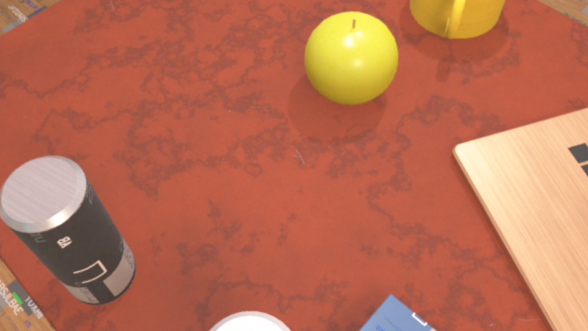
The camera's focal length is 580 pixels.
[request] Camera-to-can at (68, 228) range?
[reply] 0.343 meters
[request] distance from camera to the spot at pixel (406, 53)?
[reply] 0.574 meters
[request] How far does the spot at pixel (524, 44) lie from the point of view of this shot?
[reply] 0.577 meters
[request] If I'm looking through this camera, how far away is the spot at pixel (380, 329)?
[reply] 0.397 meters
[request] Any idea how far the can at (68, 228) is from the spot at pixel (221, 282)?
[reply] 0.144 meters
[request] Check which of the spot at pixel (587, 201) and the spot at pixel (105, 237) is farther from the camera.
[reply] the spot at pixel (587, 201)
